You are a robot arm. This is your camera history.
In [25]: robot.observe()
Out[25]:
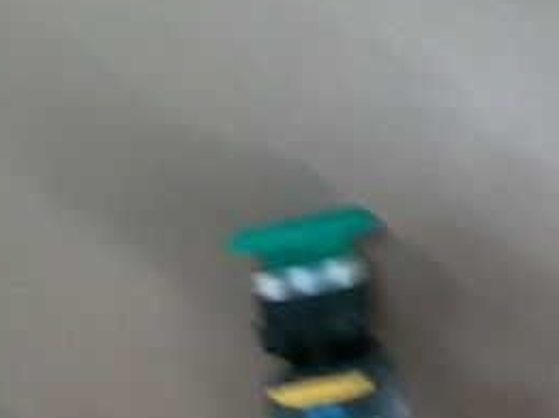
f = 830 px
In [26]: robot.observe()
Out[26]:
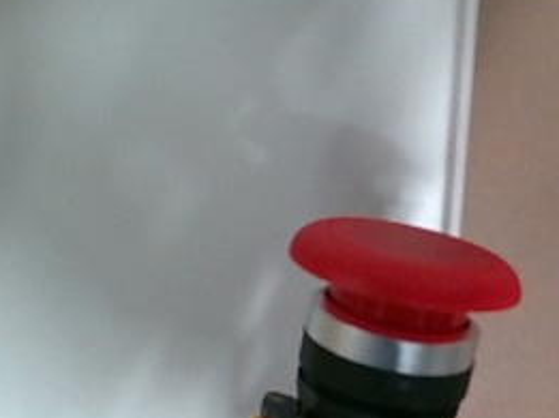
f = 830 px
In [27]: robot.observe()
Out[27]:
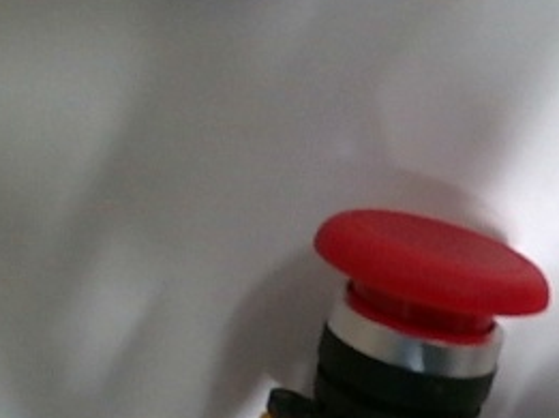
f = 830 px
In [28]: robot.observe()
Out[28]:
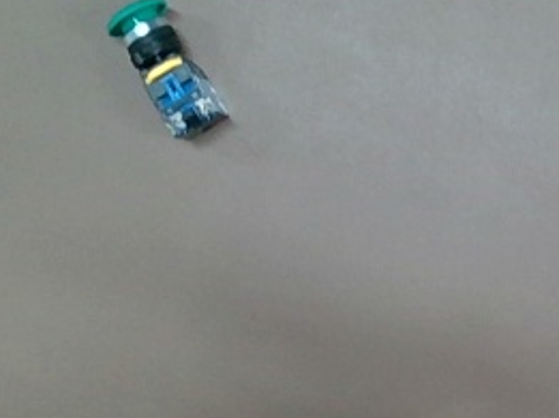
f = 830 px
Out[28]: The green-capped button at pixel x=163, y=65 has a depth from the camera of 492 millimetres.
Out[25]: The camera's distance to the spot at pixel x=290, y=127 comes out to 235 millimetres.
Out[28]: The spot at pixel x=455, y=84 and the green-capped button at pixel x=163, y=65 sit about 171 millimetres from each other.
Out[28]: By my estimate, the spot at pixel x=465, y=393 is 508 millimetres from the camera.
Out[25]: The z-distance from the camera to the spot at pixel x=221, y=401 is 243 millimetres.
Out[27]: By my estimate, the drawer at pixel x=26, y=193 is 182 millimetres from the camera.
